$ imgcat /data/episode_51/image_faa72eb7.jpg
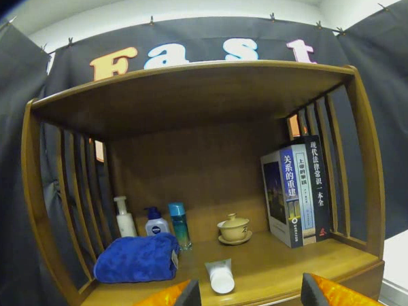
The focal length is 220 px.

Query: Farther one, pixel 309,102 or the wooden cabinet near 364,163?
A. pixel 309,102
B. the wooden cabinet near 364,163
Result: A. pixel 309,102
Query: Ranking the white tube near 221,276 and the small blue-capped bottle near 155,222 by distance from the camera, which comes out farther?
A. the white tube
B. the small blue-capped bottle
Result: B. the small blue-capped bottle
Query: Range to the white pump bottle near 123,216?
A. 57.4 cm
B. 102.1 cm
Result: A. 57.4 cm
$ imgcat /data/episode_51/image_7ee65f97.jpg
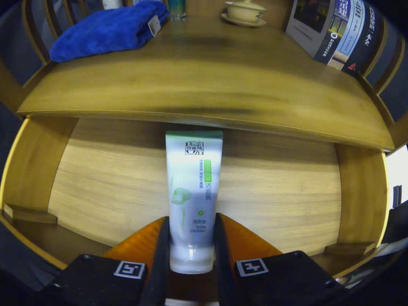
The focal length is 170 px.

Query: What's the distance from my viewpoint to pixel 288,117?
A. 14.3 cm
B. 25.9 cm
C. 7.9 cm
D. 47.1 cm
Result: A. 14.3 cm
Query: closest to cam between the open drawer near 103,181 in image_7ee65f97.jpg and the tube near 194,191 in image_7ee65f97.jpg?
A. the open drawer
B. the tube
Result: B. the tube
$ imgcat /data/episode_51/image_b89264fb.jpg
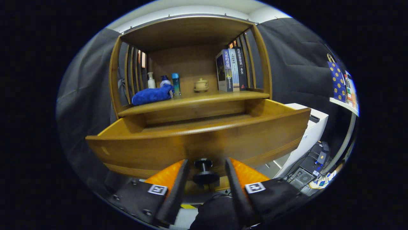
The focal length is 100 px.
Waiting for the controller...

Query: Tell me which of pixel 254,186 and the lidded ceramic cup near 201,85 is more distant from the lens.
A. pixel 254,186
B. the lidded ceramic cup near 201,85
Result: B. the lidded ceramic cup near 201,85
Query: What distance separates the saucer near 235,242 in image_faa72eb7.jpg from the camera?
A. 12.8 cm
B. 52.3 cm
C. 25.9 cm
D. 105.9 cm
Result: B. 52.3 cm
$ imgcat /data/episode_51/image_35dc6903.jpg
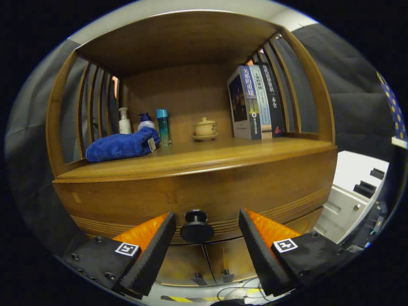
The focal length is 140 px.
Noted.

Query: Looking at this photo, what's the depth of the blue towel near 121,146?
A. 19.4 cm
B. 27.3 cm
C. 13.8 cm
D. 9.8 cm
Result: B. 27.3 cm
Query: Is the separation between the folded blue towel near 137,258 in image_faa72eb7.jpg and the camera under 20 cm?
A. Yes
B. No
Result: B. No
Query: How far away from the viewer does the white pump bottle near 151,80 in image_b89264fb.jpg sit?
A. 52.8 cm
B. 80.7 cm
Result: A. 52.8 cm
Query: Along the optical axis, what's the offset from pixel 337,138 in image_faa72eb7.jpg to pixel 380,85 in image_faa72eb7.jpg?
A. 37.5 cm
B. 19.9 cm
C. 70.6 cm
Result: C. 70.6 cm
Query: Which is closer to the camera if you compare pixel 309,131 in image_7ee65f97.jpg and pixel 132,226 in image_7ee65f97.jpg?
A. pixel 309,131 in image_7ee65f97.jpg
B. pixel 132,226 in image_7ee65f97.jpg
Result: A. pixel 309,131 in image_7ee65f97.jpg
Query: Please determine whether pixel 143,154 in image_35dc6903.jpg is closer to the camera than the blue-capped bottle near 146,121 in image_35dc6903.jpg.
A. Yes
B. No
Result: A. Yes
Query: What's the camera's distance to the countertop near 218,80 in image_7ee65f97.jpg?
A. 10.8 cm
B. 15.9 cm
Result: B. 15.9 cm
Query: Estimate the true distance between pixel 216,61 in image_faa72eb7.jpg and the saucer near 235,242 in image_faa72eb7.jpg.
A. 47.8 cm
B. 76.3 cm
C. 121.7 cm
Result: A. 47.8 cm
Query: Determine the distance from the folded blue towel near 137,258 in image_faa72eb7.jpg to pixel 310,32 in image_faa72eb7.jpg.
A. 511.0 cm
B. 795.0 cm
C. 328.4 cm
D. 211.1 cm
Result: D. 211.1 cm
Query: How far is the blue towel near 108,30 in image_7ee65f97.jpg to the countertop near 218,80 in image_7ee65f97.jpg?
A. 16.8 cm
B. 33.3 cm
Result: A. 16.8 cm
